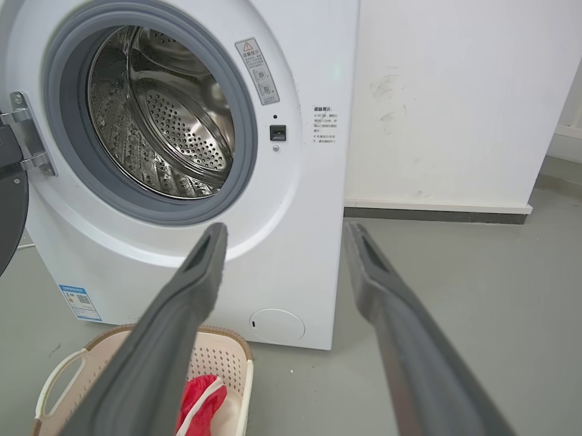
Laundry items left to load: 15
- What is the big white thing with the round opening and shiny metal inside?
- It is a front-loading washing machine with its door open.
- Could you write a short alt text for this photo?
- A gripper reaches toward an open white washing machine with a basket holding something red and white on the floor in front of it.
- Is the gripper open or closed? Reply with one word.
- Open
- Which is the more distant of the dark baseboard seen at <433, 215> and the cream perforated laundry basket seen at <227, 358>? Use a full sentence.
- For the dark baseboard seen at <433, 215> versus the cream perforated laundry basket seen at <227, 358>, the deeper object is the dark baseboard.
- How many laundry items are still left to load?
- 15 items
